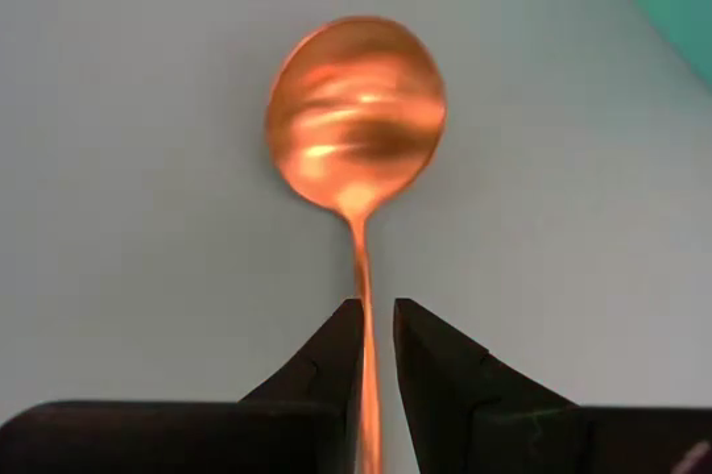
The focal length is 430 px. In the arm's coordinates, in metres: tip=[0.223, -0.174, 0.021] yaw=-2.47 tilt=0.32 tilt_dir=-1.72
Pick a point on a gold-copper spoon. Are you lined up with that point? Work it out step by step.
Gold-copper spoon: pixel (356, 107)
Going straight down, the gripper lands at: (336, 280)
Error right in the picture: about 0.001 m
Error up in the picture: about 0.056 m
Picture right, in the arm's axes = (cos(yaw), sin(yaw)) = (cos(-2.47), sin(-2.47)) = (-0.783, -0.622)
Picture up, in the arm's axes = (-sin(yaw), cos(yaw)) = (0.622, -0.783)
Move = error right * picture right + error up * picture up = 0.001 * (-0.783, -0.622) + 0.056 * (0.622, -0.783) = (0.034, -0.044) m
Goal = tip + move = (0.223, -0.174) + (0.034, -0.044) = (0.257, -0.218) m
Length of the move = sqrt(0.034^2 + (-0.044)^2) = 0.056 m
Lined up (within 0.02 m)? 0.056 >= 0.02, so no
